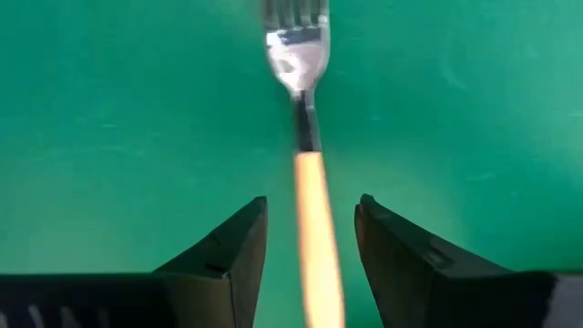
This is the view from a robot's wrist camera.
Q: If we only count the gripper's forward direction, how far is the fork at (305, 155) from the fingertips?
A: 39 millimetres
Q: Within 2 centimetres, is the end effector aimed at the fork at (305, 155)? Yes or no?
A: Yes
